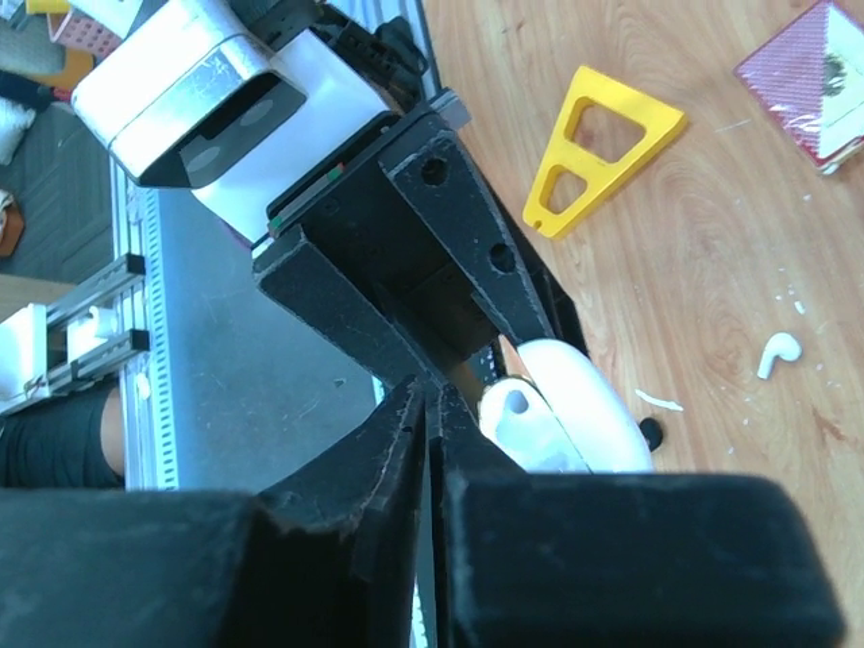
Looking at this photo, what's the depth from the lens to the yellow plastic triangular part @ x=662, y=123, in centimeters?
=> 40.6 cm
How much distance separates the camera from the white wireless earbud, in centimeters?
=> 35.7 cm
